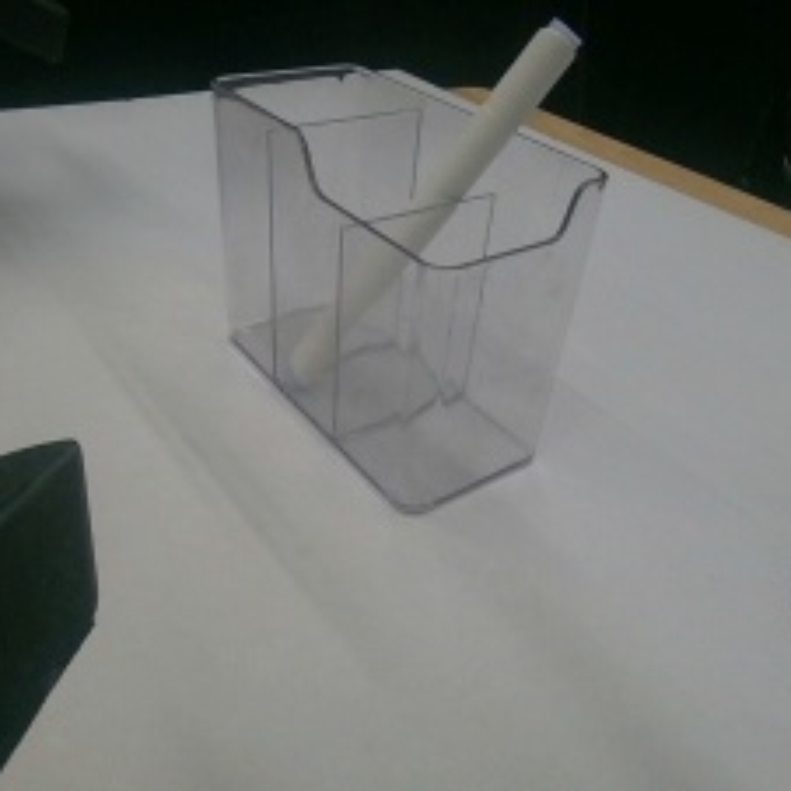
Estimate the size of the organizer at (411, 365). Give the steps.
Actual span ≈ 12.3 cm
Edges: (330, 440), (421, 91)
Apparent span = √((421 - 330)² + (440 - 91)²) = 361 px
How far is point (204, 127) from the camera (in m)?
0.532
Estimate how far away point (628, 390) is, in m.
0.309
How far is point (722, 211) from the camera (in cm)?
47.1
